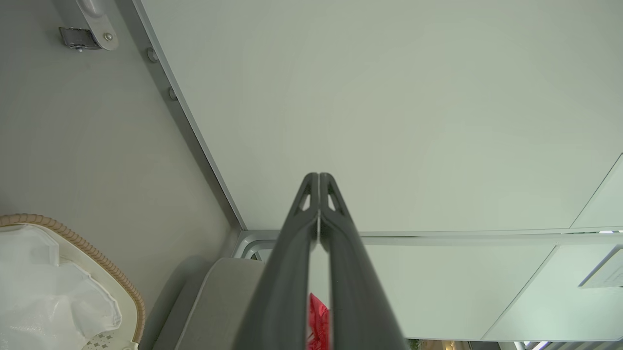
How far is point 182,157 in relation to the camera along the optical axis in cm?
71.2

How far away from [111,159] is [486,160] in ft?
2.97

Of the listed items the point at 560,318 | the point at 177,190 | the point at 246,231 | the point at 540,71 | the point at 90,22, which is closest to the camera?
the point at 90,22

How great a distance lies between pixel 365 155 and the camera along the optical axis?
0.66 meters

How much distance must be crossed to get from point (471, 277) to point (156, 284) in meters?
1.12

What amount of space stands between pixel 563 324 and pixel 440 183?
126.8cm

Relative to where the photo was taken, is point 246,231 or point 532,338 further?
point 532,338

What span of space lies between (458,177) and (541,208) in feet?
1.00

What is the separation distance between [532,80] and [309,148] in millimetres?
527

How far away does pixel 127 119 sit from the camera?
1.766 feet

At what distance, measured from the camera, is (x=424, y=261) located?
914mm

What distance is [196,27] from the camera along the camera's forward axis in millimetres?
505

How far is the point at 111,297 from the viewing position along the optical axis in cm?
37.3

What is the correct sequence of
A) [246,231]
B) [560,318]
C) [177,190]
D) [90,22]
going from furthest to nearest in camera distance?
[560,318], [246,231], [177,190], [90,22]

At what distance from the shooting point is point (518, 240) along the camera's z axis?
77.6cm

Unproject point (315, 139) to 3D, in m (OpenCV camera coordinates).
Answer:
(0.009, -0.075, 0.648)

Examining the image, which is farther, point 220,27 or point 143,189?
point 143,189

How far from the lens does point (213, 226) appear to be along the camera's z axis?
85.0 cm

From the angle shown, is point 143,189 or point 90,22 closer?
point 90,22

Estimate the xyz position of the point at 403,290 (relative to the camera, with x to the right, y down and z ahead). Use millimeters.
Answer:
(417, 564, 1062)

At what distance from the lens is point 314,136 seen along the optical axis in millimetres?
642

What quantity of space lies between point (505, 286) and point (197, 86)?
134.8 centimetres

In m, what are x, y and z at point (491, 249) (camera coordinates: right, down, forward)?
(0.638, 0.294, 0.822)
